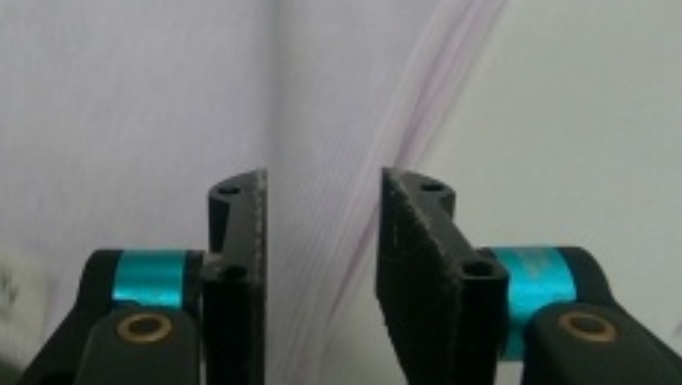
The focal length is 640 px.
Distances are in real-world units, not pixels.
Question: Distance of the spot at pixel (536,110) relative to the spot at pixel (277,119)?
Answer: About 6.2cm

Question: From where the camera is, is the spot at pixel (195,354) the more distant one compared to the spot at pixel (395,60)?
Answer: No

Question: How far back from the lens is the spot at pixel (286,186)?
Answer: About 14.9cm

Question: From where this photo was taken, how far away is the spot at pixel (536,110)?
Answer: About 15.9cm

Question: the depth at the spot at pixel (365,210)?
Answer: About 14.0cm

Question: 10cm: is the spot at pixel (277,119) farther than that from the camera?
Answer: Yes

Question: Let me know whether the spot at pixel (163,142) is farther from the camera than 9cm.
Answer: Yes

